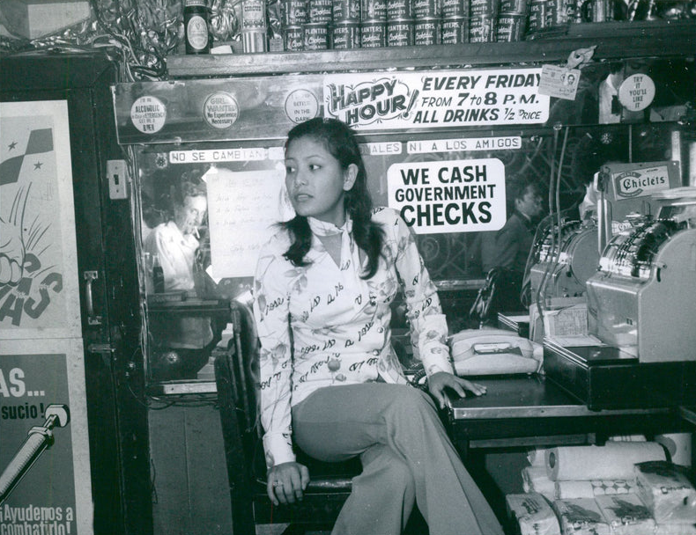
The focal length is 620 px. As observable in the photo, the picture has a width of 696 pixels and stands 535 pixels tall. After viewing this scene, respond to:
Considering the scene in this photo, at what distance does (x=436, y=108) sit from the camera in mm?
2847

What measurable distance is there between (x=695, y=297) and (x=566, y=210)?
1.01 metres

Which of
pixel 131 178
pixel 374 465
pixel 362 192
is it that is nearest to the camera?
pixel 374 465

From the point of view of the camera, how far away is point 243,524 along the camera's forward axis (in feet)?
7.12

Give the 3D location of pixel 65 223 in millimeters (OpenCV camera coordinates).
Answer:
(-1315, -207, 2890)

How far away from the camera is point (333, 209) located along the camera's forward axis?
2430 millimetres

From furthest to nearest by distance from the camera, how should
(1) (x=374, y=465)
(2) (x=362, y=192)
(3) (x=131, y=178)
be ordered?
(3) (x=131, y=178), (2) (x=362, y=192), (1) (x=374, y=465)

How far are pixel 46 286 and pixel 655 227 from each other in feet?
8.61

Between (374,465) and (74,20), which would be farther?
(74,20)

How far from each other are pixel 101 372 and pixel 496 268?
195 centimetres

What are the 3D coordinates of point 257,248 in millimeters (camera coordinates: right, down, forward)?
(-441, -92, 3027)

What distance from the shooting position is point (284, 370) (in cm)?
224

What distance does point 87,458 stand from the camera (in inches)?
115

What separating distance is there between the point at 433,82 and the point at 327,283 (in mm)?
1141

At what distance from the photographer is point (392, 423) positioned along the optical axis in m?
2.01

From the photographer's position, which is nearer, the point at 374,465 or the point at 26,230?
the point at 374,465

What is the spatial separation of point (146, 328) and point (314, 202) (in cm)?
123

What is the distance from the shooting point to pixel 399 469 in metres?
2.00

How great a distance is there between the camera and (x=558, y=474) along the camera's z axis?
2562 millimetres

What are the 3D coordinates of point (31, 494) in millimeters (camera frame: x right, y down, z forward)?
(-1494, 1070, 2928)

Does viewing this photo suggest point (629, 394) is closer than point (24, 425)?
Yes

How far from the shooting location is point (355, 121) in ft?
9.35

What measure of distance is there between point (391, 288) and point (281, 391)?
1.88 feet
